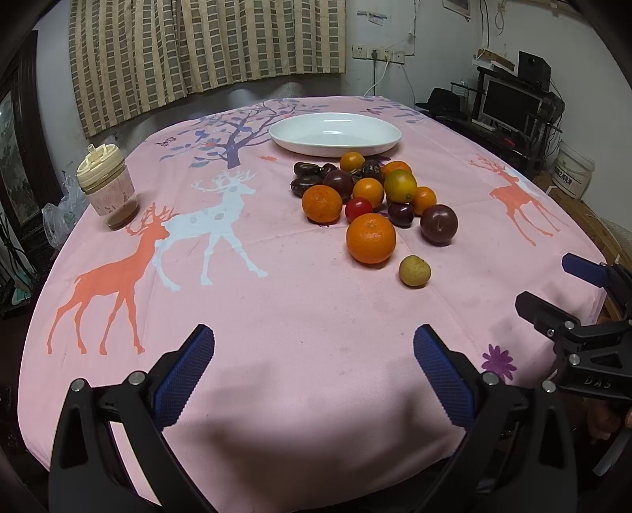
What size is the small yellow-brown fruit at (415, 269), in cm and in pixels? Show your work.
Physical size: about 2.6 cm
Endpoints: (407, 286), (421, 258)
Size in pixels = sqrt((421 - 407)^2 + (286 - 258)^2) = 31 px
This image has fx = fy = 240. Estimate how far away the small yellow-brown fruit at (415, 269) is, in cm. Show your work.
Distance from the camera = focal length * physical size / size in pixels = 240 * 2.6 / 31 = 20.1 cm
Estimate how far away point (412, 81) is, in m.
1.093
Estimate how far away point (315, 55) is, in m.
0.829
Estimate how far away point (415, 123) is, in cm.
51.9
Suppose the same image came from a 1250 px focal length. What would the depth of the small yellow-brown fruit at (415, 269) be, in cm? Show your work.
Distance from the camera = focal length * physical size / size in pixels = 1250 * 2.6 / 31 = 104.8 cm
